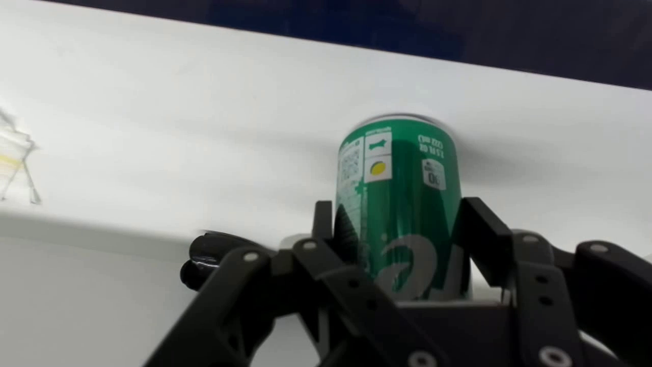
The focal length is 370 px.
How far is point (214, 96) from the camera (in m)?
0.179
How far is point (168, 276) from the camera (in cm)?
39.9
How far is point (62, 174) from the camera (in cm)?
26.9
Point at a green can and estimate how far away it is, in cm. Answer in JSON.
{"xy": [399, 194], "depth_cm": 14.5}
